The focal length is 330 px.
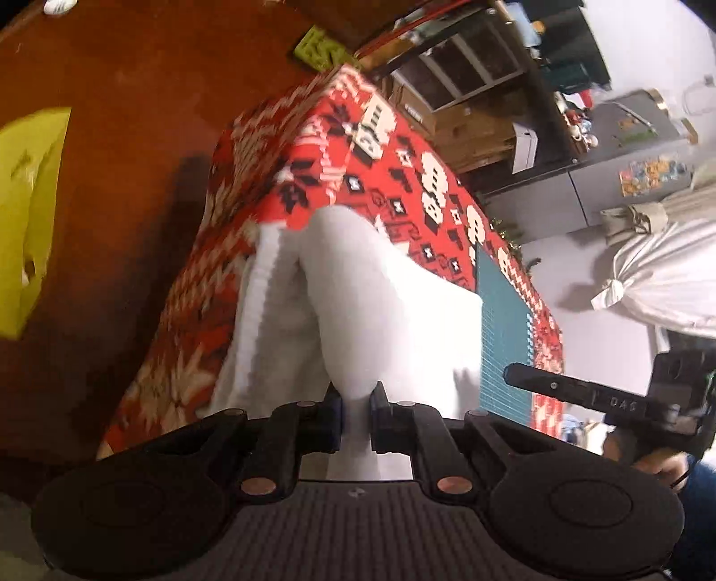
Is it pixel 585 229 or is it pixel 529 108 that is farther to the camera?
pixel 585 229

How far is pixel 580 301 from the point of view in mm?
1697

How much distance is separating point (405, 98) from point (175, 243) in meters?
1.431

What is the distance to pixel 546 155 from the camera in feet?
4.962

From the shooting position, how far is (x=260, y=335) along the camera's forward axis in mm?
165

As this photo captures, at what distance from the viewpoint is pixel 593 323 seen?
1588 millimetres

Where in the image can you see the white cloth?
(394, 313)

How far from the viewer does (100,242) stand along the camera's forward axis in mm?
495

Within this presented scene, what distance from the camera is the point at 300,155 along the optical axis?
25.7cm

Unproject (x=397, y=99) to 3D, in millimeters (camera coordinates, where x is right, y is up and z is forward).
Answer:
(178, 1065, 1404)

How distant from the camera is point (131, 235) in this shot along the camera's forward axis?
0.550 meters

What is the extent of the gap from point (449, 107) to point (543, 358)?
1.621 meters

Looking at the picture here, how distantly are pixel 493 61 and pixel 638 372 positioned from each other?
1.869 m

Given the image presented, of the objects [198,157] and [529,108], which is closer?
[198,157]

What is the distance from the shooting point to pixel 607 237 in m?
1.559

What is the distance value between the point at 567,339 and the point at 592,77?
165.3 centimetres

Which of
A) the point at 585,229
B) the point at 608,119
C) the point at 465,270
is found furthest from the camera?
the point at 585,229

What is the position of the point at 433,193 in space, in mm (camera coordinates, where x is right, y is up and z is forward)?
(99, 162, 427)
